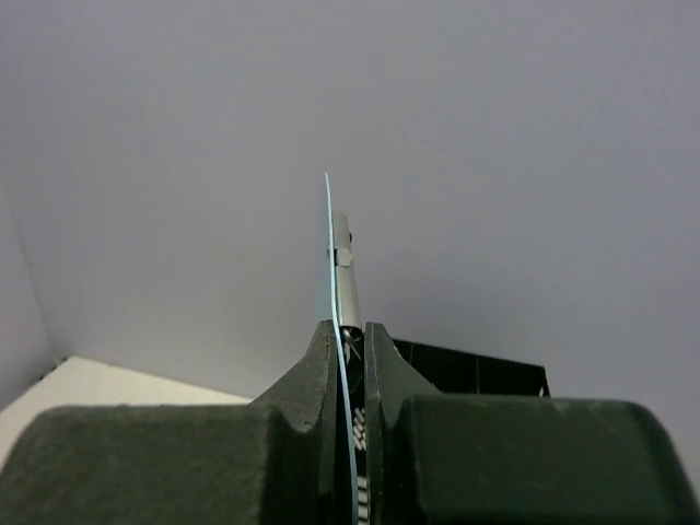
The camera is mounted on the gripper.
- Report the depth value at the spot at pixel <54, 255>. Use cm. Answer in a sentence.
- In camera coordinates, the spot at pixel <54, 255> has a depth of 75.1 cm.
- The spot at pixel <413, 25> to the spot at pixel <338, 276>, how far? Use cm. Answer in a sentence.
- The real-world distance between the spot at pixel <413, 25> and the spot at pixel <338, 276> is approximately 42.4 cm.
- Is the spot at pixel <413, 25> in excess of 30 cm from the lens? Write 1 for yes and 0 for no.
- 1
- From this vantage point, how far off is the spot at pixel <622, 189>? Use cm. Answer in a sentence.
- The range from the camera to the spot at pixel <622, 189> is 50.7 cm.
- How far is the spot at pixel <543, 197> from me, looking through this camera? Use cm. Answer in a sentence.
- The spot at pixel <543, 197> has a depth from the camera of 53.0 cm.
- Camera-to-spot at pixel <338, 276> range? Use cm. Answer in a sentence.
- Seen from the camera, the spot at pixel <338, 276> lies at a depth of 16.2 cm.
